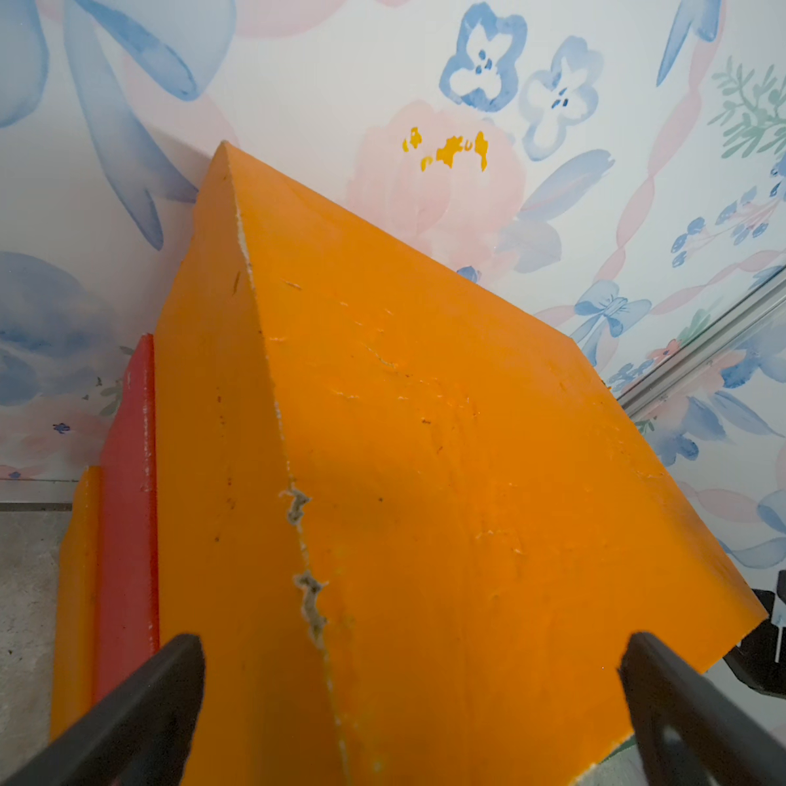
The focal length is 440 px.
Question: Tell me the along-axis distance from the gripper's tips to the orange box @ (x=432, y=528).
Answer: Around 0.042m.

